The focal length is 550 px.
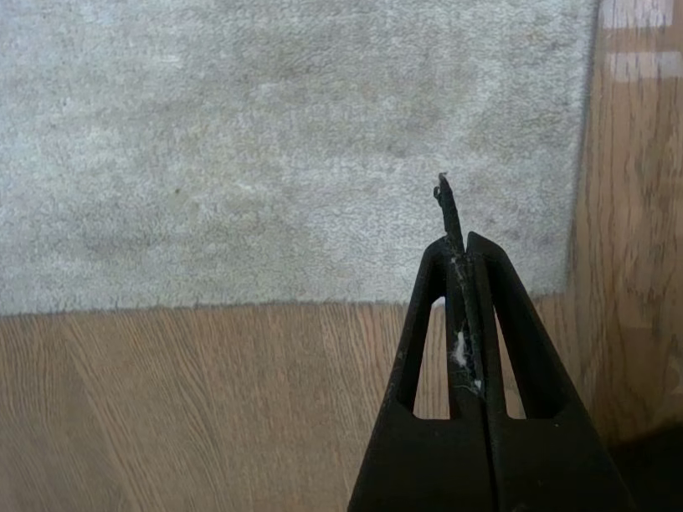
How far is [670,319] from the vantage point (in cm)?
47.3

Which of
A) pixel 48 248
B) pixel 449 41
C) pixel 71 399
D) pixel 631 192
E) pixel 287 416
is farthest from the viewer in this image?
pixel 71 399

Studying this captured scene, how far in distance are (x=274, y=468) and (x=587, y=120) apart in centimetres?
47.2

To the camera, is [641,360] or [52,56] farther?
[641,360]

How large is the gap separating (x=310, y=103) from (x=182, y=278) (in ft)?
0.650

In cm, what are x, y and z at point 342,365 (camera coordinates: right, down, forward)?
(0.2, 10.8, 53.6)

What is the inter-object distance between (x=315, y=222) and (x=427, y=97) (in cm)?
13.8

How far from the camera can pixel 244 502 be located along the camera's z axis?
627 mm

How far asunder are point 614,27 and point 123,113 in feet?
1.276

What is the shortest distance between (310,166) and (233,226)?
0.087m

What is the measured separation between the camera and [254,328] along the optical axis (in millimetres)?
531

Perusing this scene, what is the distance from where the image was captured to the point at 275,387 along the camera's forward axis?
0.556 m

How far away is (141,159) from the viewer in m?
0.476

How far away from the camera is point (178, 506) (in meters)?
0.647

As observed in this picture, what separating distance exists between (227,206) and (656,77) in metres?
0.363

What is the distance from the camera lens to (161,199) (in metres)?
0.487

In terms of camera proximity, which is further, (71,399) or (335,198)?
(71,399)

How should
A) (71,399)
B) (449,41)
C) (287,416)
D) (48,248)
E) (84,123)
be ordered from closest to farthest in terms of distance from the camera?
(449,41), (84,123), (48,248), (287,416), (71,399)

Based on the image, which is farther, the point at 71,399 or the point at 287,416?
the point at 71,399

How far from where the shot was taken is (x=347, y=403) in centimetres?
55.3

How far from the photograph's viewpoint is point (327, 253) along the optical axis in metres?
0.480

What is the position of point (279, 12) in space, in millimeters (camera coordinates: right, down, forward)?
(-44, -179, 418)

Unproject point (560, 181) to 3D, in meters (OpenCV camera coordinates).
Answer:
(0.178, -0.061, 0.427)
